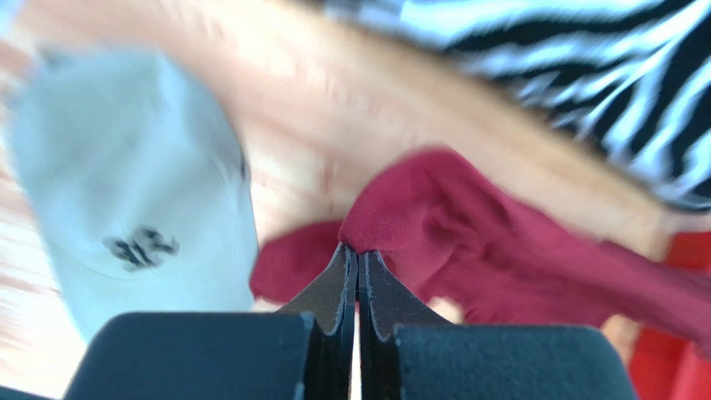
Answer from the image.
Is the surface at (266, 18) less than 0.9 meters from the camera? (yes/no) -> Yes.
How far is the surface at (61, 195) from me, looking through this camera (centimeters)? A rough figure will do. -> Depth: 31 centimeters.
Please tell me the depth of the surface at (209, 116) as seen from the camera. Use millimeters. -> About 357 millimeters.
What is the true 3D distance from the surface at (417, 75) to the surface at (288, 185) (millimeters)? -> Looks like 207 millimeters.
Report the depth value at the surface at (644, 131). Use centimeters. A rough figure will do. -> The surface at (644, 131) sits about 40 centimeters away.
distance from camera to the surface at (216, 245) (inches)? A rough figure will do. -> Its depth is about 14 inches.
